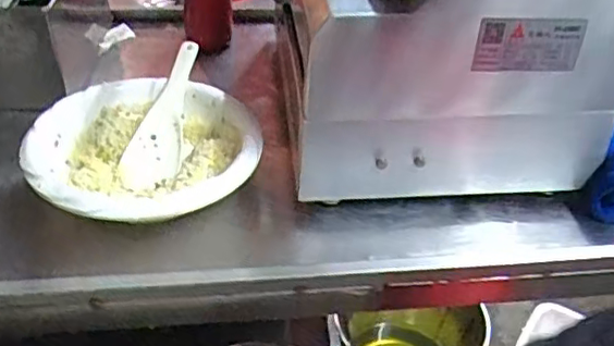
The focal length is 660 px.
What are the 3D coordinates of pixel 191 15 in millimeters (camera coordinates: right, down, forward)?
(-167, -227, 947)

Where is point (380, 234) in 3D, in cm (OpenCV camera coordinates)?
(7.9, 6.6, 70.9)

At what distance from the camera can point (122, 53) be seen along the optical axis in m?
0.952

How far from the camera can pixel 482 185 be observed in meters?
0.701

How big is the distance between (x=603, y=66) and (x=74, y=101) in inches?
21.86

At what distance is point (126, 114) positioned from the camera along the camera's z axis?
0.749 metres

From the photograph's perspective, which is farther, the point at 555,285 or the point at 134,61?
the point at 134,61

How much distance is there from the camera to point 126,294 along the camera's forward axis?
1.936ft

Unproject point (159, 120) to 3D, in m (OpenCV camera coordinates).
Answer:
(-0.167, -0.060, 0.745)

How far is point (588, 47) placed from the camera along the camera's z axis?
2.037 feet

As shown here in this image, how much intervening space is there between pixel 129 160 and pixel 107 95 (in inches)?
3.11

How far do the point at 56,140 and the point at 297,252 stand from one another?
0.943ft

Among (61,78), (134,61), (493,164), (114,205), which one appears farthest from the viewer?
(134,61)

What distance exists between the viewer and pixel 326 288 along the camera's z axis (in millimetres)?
616

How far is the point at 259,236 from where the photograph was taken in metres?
0.694

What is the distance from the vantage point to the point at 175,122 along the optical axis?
741mm

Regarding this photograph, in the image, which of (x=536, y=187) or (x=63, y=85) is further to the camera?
(x=63, y=85)

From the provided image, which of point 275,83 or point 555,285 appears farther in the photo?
point 275,83

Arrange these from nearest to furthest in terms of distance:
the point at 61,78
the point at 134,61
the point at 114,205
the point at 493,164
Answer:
the point at 114,205 → the point at 493,164 → the point at 61,78 → the point at 134,61

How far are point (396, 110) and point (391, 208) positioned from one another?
4.69 inches

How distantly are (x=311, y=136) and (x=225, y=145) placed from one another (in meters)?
0.111

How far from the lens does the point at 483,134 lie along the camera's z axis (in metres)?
0.662

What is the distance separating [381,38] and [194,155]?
23.8 centimetres
